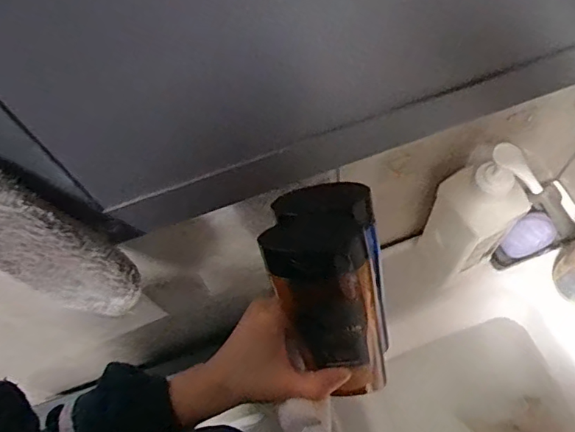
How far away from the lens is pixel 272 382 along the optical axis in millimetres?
389

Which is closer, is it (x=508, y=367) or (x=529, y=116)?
(x=529, y=116)

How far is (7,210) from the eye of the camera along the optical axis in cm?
27.6

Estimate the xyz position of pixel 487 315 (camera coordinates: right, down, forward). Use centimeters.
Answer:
(30.2, 15.0, 76.3)

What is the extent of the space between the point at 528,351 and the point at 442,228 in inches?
10.31

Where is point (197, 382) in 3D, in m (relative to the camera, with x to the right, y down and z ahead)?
(-0.072, 0.133, 0.405)

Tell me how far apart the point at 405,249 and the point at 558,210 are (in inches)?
9.43

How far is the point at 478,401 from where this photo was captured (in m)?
0.742

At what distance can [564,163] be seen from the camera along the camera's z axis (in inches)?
30.24

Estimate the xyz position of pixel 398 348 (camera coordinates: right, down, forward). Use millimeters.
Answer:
(167, 198, 759)

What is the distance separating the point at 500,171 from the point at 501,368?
354mm

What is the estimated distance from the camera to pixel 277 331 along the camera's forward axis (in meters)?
0.381

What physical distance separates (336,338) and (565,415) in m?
0.535

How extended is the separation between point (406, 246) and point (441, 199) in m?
0.162

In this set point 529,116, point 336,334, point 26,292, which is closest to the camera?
point 336,334

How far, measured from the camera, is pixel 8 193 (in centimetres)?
27.0

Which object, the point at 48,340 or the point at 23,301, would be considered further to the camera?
the point at 48,340

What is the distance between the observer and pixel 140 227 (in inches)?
14.91

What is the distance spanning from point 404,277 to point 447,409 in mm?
199

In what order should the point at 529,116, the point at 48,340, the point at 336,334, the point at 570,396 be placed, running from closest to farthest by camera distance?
the point at 336,334 < the point at 529,116 < the point at 48,340 < the point at 570,396

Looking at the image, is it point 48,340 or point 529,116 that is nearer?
point 529,116

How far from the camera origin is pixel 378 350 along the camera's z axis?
383 millimetres

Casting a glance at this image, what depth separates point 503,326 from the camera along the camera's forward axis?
75.6 centimetres
